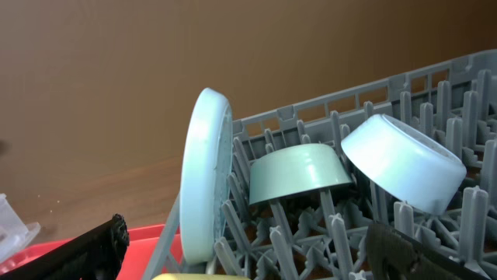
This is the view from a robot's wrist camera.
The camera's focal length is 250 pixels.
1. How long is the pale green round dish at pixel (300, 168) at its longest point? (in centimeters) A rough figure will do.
10 centimeters
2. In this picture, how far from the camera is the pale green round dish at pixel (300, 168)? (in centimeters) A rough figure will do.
25 centimeters
